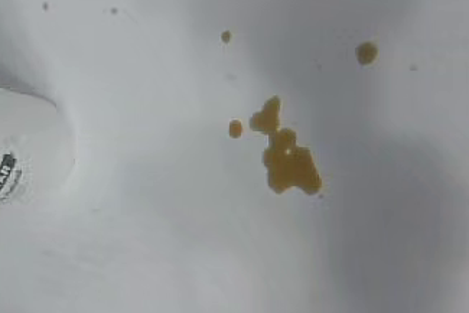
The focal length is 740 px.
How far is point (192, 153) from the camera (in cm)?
38.0
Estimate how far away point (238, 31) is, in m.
0.363
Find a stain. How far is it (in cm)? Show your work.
Location: (290, 162)
Edges: (266, 102), (296, 186)
Span in the image = √((296 − 266)² + (186 − 102)²) = 89 px
Actual span ≈ 4.4 cm
Distance from the camera = focal length × actual span ÷ span in the image = 740 × 4.4 ÷ 89 = 36.6 cm
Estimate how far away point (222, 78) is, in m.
0.368
